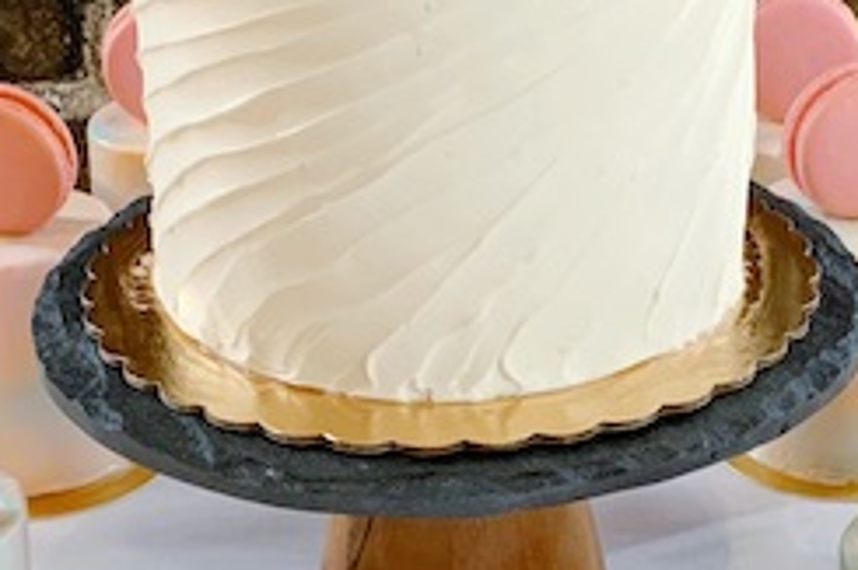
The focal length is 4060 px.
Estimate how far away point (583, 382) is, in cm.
90.9
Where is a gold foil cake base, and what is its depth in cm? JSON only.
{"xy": [446, 424], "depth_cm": 89.2}
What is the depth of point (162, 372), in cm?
92.4
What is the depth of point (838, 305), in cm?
95.7
